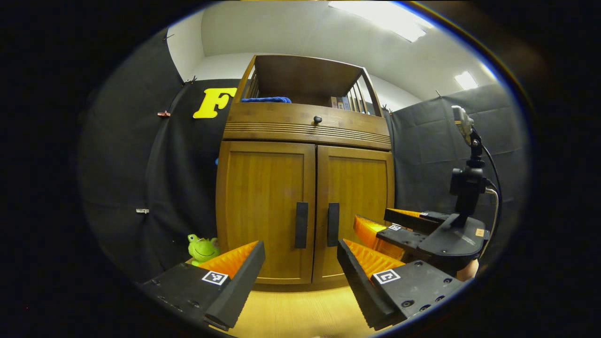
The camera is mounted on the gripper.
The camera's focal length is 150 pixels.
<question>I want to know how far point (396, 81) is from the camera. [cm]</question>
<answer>Maybe 135.7 cm.</answer>
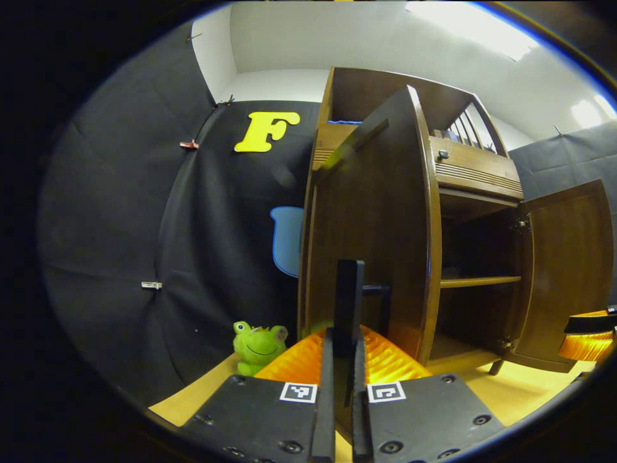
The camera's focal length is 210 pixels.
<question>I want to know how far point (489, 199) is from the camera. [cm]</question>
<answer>Maybe 35.1 cm.</answer>
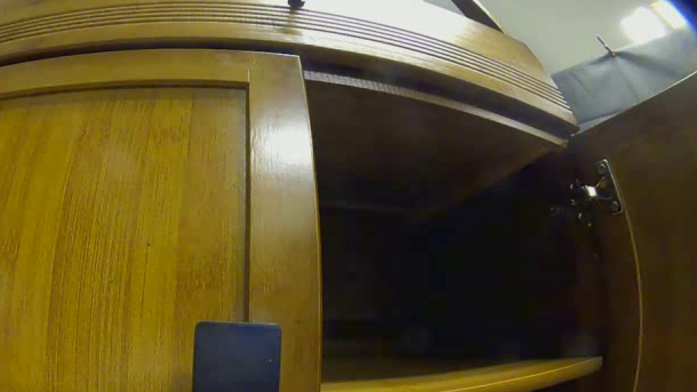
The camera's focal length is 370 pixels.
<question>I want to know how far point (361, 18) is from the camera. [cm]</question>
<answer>Maybe 26.6 cm.</answer>
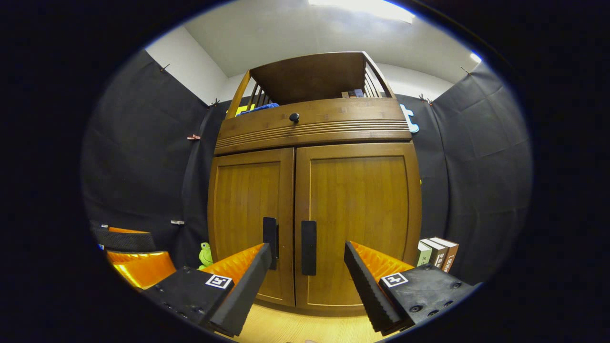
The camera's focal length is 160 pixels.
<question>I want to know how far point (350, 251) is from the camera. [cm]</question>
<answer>Maybe 12.0 cm.</answer>
